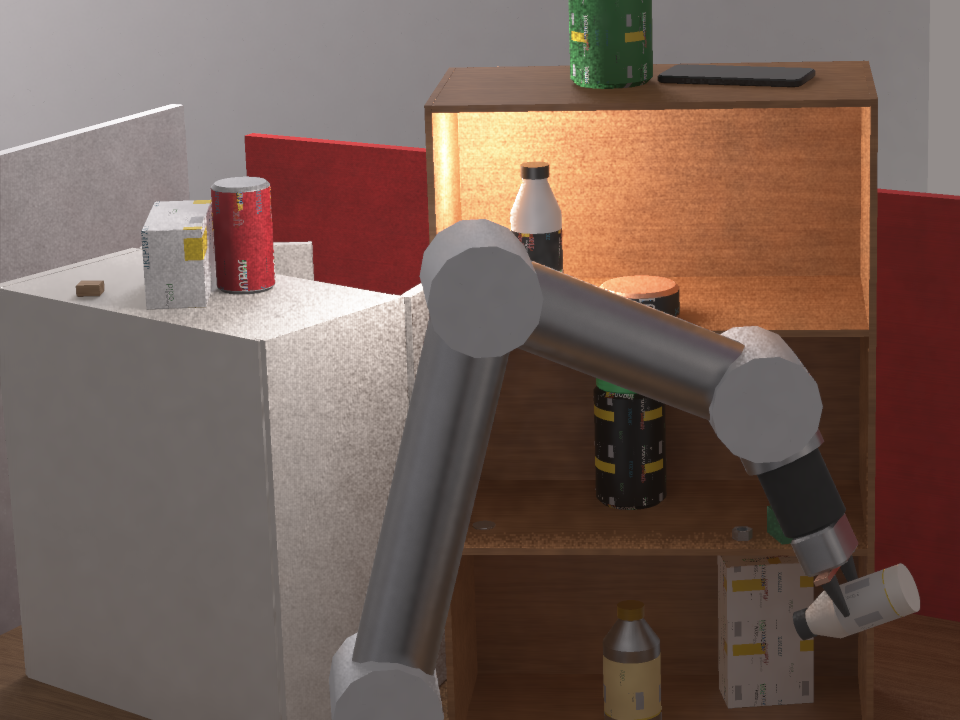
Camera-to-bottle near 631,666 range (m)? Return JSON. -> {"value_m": 2.90}
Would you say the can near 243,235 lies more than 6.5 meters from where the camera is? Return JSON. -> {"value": false}
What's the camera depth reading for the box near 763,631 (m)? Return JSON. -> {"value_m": 2.96}
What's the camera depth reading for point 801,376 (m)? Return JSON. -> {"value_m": 2.55}
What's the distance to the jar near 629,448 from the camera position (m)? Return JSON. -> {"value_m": 2.90}
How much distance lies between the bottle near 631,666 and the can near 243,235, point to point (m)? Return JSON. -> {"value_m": 0.64}
